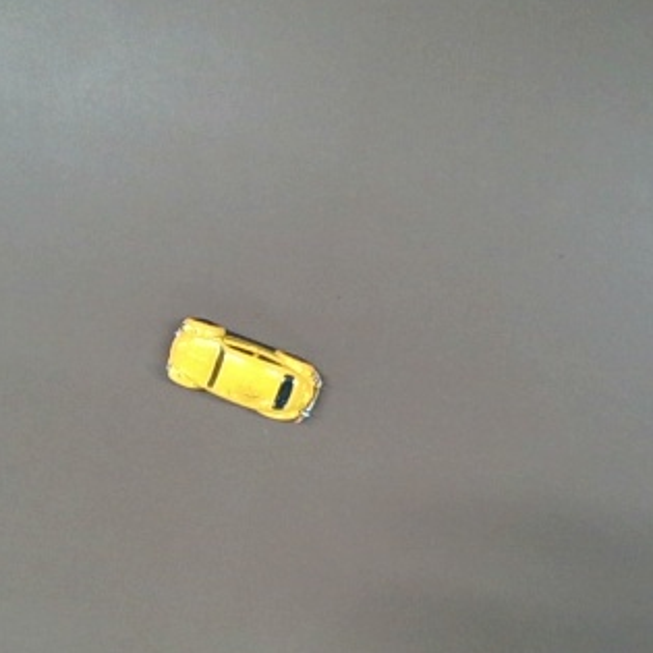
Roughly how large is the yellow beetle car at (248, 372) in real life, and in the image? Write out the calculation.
Real size ~ 10.6 cm
Endpoints: (173, 345), (315, 397)
Size in pixels = sqrt((315 - 173)**2 + (397 - 345)**2) = 151 px
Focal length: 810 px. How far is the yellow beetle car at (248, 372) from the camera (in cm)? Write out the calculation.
Distance = focal length * real size / size in pixels = 810 * 10.6 / 151 = 56.9 cm
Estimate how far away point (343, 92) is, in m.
0.54
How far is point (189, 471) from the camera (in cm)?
60.5
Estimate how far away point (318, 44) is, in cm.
53.5
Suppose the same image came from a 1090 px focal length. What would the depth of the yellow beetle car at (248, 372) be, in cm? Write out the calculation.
Distance = focal length * real size / size in pixels = 1090 * 10.6 / 151 = 76.5 cm
